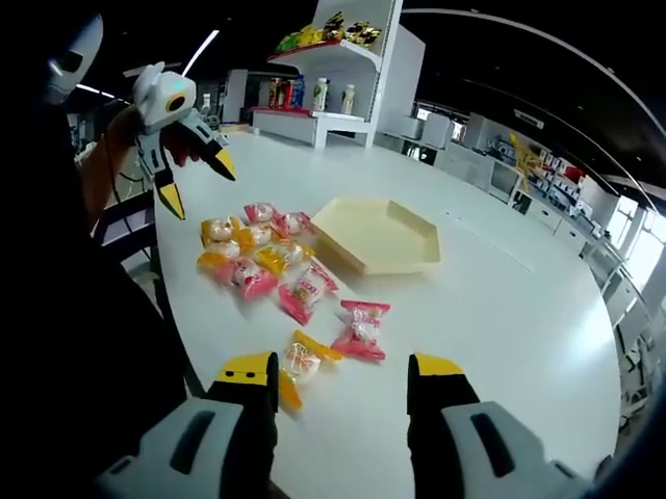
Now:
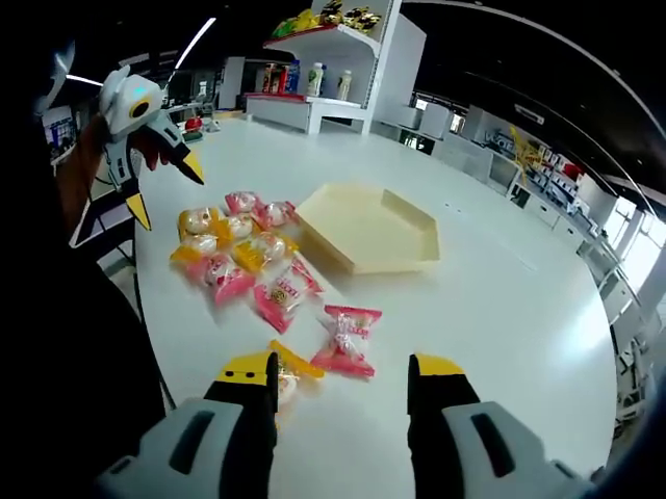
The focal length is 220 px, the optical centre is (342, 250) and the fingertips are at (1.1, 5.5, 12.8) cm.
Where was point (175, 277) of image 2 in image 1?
[202, 279]
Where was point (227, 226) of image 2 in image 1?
[249, 233]
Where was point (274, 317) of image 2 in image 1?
[296, 311]
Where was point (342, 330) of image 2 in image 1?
[357, 319]
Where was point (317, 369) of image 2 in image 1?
[336, 353]
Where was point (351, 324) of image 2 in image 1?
[365, 315]
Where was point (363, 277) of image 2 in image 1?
[373, 277]
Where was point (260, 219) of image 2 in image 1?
[279, 228]
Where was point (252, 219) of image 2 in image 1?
[271, 228]
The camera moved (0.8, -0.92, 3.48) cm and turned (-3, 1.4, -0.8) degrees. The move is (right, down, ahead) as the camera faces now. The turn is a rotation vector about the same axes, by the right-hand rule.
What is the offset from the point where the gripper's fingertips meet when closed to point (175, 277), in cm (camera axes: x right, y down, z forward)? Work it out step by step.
In image 1: (202, 279)
Lens distortion: too large to triangulate
Depth by eye ~ 19.3 cm
Right of the camera ~ -18.8 cm
Down from the camera ~ 3.0 cm
Offset = (right, down, depth) - fingertips = (-18.8, 3.0, 19.3) - (1.1, 5.5, 12.8) = (-19.9, -2.5, 6.5) cm
Between the fingers? no
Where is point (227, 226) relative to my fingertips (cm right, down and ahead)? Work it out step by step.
In image 1: (249, 233)
Lens distortion: too large to triangulate
Depth by eye ~ 24.0 cm
Right of the camera ~ -14.0 cm
Down from the camera ~ -3.0 cm
Offset = (right, down, depth) - fingertips = (-14.0, -3.0, 24.0) - (1.1, 5.5, 12.8) = (-15.1, -8.5, 11.2) cm
Between the fingers? no
